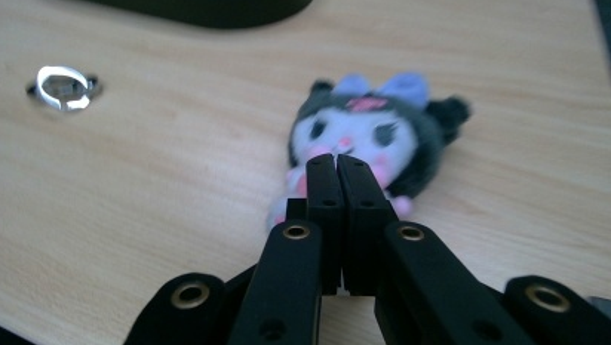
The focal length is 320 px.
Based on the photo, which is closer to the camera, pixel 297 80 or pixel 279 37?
pixel 297 80

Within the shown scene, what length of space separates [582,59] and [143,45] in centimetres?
34.3

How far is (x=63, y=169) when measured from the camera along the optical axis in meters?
0.188

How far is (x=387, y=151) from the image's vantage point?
0.443 ft

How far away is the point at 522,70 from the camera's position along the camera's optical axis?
0.236 m

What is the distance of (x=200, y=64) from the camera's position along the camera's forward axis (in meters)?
0.244

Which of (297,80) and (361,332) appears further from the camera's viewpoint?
(297,80)

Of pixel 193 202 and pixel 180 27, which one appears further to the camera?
pixel 180 27

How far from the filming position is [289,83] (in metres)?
0.230

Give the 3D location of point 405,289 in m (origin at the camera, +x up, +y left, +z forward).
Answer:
(-0.022, -0.019, 0.060)

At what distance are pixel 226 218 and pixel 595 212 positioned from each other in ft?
0.637

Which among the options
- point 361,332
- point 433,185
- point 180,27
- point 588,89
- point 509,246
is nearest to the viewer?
point 361,332

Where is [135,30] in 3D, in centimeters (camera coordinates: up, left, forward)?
(12.1, 14.4, 27.1)

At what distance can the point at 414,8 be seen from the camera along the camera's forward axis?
0.288 metres

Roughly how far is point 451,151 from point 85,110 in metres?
0.240

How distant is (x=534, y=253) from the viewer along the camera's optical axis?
155 mm

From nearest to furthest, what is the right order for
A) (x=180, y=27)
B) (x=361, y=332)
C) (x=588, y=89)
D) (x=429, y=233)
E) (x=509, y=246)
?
(x=429, y=233) < (x=361, y=332) < (x=509, y=246) < (x=588, y=89) < (x=180, y=27)

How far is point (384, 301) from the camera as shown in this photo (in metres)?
0.074

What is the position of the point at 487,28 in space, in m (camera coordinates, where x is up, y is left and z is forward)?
(0.121, -0.153, 0.268)

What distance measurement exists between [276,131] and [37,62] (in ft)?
0.662

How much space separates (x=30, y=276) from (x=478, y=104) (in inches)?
10.70

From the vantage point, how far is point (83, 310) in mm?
143

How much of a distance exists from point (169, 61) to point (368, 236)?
22.9cm
